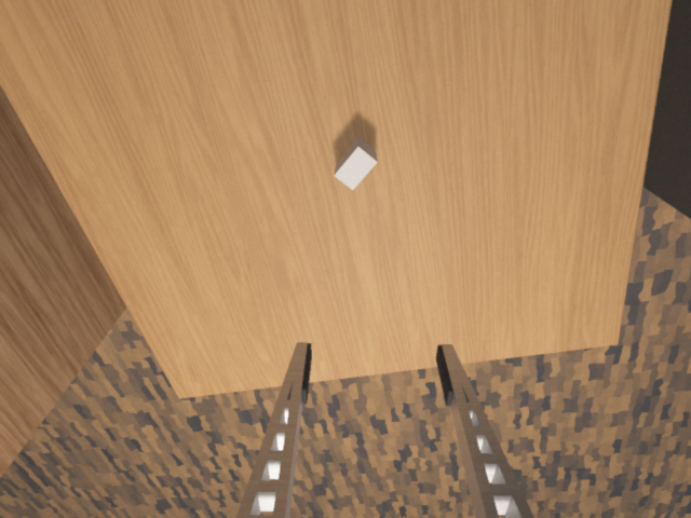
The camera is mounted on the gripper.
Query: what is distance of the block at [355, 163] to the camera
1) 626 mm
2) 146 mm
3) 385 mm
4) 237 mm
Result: 3) 385 mm
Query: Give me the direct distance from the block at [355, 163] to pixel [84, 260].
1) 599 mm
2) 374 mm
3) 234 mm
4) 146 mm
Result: 1) 599 mm
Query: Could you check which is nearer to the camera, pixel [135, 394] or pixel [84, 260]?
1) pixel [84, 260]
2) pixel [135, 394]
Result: 1) pixel [84, 260]
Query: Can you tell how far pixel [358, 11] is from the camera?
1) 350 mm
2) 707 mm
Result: 1) 350 mm
